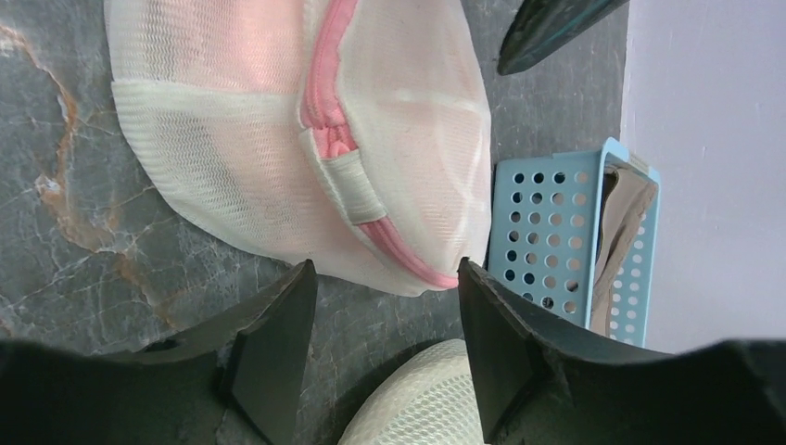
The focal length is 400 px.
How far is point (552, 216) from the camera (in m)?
0.285
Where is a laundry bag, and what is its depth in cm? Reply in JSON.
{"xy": [301, 106], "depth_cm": 12.6}
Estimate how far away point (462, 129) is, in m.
0.161
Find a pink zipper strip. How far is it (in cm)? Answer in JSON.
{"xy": [323, 116], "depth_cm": 12.5}
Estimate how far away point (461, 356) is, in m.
0.227
